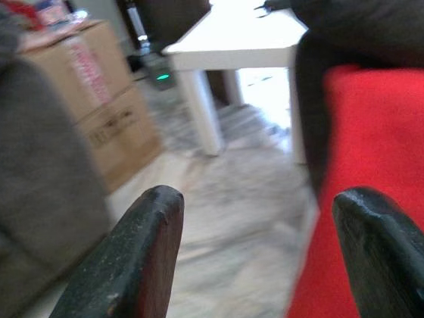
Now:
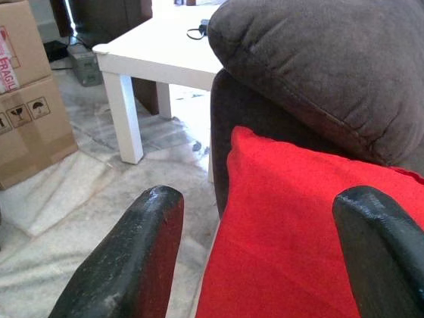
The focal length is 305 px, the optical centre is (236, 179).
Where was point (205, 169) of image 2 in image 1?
[287, 151]
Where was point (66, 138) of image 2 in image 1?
[152, 140]
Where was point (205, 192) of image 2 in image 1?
[290, 174]
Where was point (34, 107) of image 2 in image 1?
[124, 117]
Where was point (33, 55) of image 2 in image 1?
[118, 69]
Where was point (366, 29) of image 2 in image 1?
out of view
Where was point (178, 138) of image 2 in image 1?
[254, 124]
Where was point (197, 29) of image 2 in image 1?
[263, 6]
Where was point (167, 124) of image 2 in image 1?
[241, 112]
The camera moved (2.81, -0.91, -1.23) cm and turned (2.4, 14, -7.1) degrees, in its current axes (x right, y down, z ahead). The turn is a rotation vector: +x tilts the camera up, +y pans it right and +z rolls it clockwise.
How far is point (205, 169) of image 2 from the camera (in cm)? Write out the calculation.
Same point in image 1: (287, 151)
Lens distortion: small
With the camera's turn undone = (287, 151) rotated by (-2.4, -14, 7.1) degrees = (214, 166)
Disparity in x = 214 - 205 = 9 px, too small to triangulate
Depth by eye ≈ 93.5 cm
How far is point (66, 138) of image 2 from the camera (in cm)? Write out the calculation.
Same point in image 1: (152, 140)
Lens distortion: small
With the camera's turn undone = (152, 140) rotated by (-2.4, -14, 7.1) degrees = (71, 134)
Disparity in x = 71 - 66 = 5 px, too small to triangulate
Depth by eye ≈ 89.9 cm
